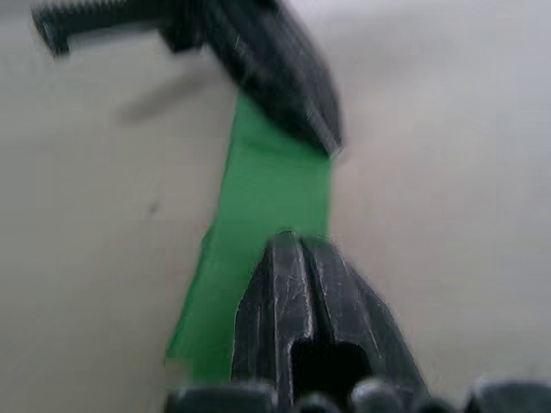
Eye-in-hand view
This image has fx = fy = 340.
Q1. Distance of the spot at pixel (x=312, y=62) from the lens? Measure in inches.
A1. Its depth is about 5.1 in.

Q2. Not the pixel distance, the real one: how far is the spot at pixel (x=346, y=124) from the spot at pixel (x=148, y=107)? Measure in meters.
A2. ~0.084 m

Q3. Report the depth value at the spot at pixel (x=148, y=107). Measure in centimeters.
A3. Close to 14.2 cm.

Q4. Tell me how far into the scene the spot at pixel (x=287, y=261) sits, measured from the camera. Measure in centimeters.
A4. Looks like 7.3 cm.

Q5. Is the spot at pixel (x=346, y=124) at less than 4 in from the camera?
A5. no

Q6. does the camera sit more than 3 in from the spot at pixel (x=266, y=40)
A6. yes

